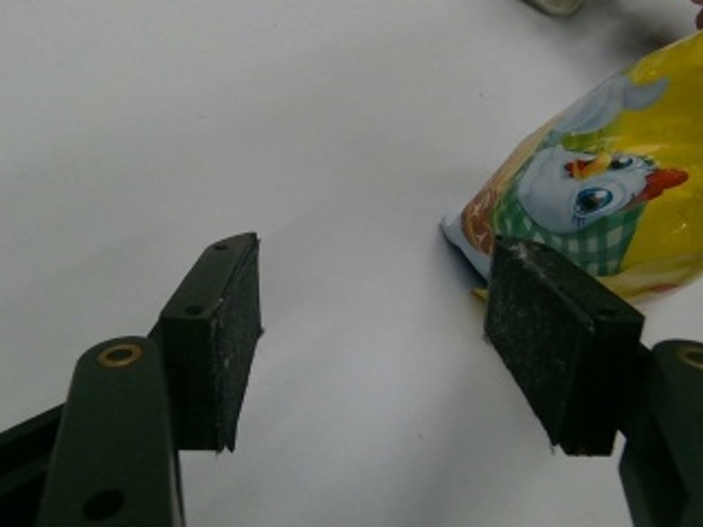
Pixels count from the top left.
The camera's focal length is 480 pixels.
From this vantage point, how far off is the cartoon chicken at (592, 192), in mm? 133 millimeters.
From this vantage point, how far off is the point at (396, 62), in mm? 259 millimeters.
From this vantage point, how far off is the point at (447, 372), in mm? 183 millimeters.
From this vantage point, how far off is the point at (512, 433), in mm? 181 millimeters.
From this vantage point, how far off is the point at (398, 185), in mm? 219 millimeters.
From this vantage point, how far off is the point at (642, 34), in mm? 352 millimeters.
Out of the point at (258, 99) and the point at (211, 506), which one is the farther away? The point at (258, 99).
Estimate the distance that separates the point at (642, 34) and the cartoon chicken at (592, 192). In mm, please. 300 millimeters.
